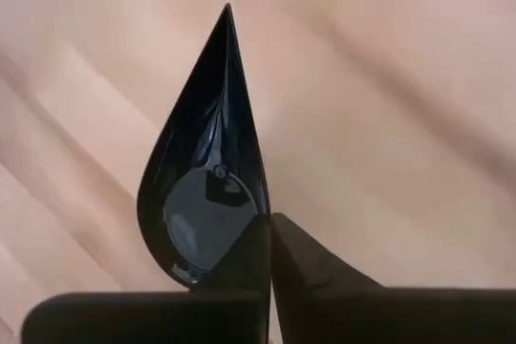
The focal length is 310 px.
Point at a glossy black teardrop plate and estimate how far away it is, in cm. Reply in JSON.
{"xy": [203, 191], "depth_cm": 11.1}
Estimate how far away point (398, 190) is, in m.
0.141
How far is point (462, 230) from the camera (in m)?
0.136
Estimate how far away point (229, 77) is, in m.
0.100
